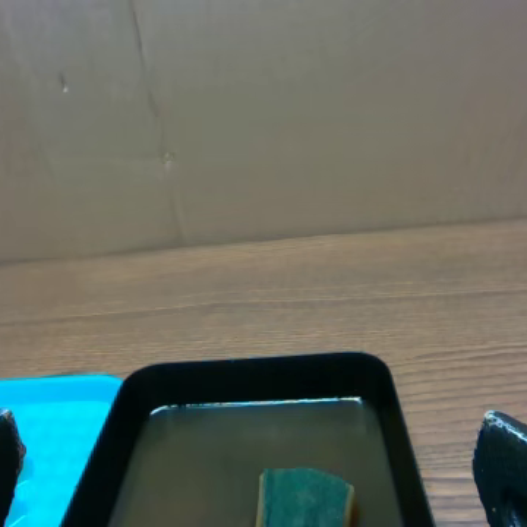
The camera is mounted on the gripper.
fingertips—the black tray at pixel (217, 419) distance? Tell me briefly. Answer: The gap is 26.2 centimeters.
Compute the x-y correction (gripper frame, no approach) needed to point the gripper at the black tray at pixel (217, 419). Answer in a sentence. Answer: It's 2.1 centimeters left and 17.6 centimeters down in the gripper's frame.
